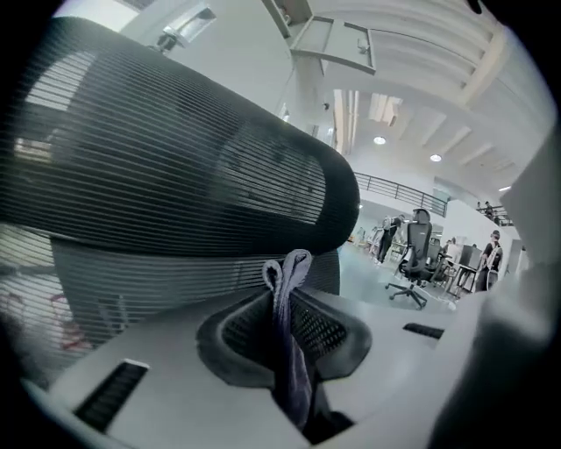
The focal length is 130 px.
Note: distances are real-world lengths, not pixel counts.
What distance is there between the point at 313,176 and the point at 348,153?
26.122ft

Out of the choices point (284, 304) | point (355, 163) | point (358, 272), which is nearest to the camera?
point (284, 304)

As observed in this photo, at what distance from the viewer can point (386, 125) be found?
4232mm

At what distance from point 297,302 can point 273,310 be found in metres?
0.02

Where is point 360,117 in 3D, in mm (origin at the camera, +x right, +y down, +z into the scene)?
(3517, -4601, 4361)

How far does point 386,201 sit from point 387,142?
10.156ft

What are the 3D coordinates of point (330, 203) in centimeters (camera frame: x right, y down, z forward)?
(6.3, -2.5, 16.1)

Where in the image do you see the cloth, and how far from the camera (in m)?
[289,268], 0.102 m

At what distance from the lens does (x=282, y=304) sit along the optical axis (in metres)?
0.10

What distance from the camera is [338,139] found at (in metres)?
5.74

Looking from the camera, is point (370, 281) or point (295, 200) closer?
point (295, 200)

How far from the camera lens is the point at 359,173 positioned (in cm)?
635.8

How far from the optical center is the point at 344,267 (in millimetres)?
2462

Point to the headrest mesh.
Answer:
(176, 166)

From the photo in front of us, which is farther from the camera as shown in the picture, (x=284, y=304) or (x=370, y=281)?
(x=370, y=281)

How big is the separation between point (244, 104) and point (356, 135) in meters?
8.13

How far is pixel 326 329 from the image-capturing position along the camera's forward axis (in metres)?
0.06

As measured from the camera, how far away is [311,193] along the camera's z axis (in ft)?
0.50

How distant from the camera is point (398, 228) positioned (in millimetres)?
3292
